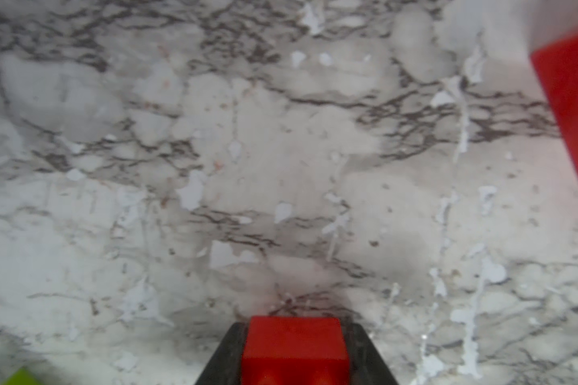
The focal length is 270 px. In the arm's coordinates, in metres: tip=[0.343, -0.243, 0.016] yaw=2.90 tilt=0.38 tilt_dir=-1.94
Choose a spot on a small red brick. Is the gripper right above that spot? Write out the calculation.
Small red brick: pixel (294, 365)
Spot straight below the gripper: (293, 334)
Offset right in the image ≈ 0.000 m
Offset up in the image ≈ 0.006 m (measured parallel to the ground, though from here the point appears below the landing spot)
Image right, in the arm's axes = (cos(yaw), sin(yaw)) = (cos(2.90), sin(2.90)) = (-0.971, 0.239)
Image up, in the arm's axes = (-sin(yaw), cos(yaw)) = (-0.239, -0.971)
Move = offset right · image right + offset up · image up = 0.000 · (-0.971, 0.239) + 0.006 · (-0.239, -0.971) = (-0.001, -0.006) m
Target = tip + move = (0.343, -0.243) + (-0.001, -0.006) = (0.342, -0.249) m
Length of the move = √((-0.001)² + (-0.006)²) = 0.006 m
Lined up (within 0.02 m)? 0.006 < 0.02, so yes
